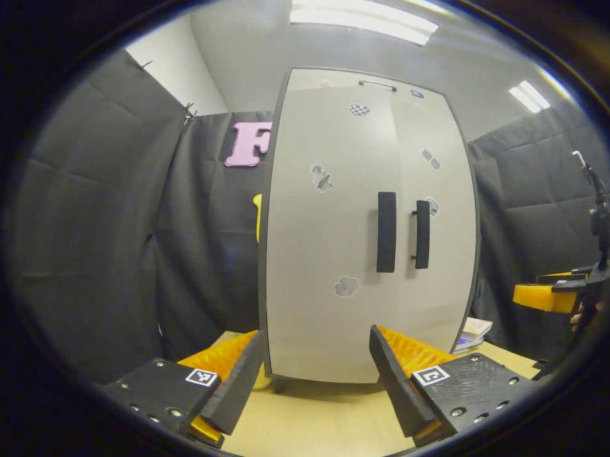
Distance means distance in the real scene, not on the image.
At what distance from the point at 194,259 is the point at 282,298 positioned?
0.723m

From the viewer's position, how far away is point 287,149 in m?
0.424

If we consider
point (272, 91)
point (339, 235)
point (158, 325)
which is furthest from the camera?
point (272, 91)

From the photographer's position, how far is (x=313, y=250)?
15.22 inches

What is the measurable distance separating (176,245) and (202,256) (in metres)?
0.155

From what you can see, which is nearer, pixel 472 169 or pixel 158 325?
pixel 472 169

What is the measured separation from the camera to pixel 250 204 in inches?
39.14

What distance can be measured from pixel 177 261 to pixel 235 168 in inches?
25.22

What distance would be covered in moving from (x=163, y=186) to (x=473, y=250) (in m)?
1.390

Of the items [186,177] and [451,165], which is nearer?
[451,165]

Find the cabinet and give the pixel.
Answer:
[368,235]

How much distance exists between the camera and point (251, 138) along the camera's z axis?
1.055 m

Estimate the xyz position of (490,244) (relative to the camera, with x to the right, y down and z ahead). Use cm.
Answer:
(108.1, 10.5, 81.3)

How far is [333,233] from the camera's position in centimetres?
38.3

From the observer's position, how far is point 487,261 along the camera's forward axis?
839 millimetres

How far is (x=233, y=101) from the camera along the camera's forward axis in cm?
235.5

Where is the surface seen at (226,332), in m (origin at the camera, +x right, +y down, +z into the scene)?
(-0.439, 0.645, 0.915)

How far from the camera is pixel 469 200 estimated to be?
15.39 inches
